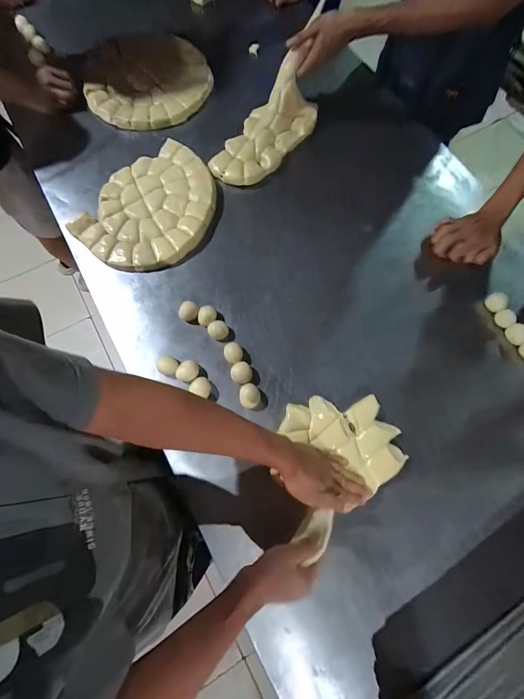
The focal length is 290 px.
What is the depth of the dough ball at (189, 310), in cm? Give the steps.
Edge pixels: (188, 300), (188, 323)
True span ≈ 4.5 cm
Span in pixels = 323 − 300 = 23 px
Depth = focal length × true span / span in pixels = 290 × 4.5 / 23 = 56.7 cm
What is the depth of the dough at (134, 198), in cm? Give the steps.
Edge pixels: (200, 157), (103, 263)
True span ≈ 31.1 cm
Span in pixels = √((200 − 103)² + (263 − 157)²) = 144 px
Depth = focal length × true span / span in pixels = 290 × 31.1 / 144 = 62.6 cm
